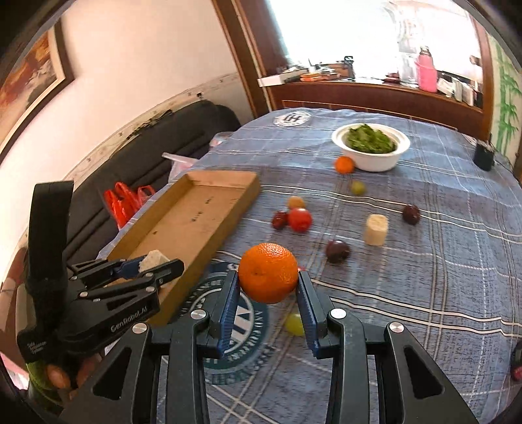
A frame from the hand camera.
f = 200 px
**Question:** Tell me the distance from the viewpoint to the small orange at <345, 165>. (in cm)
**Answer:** 31.7 cm.

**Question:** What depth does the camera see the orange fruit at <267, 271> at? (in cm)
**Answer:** 10.5 cm.

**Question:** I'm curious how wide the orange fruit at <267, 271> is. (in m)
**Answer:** 0.034 m.

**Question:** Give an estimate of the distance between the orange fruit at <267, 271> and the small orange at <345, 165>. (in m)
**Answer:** 0.281 m.

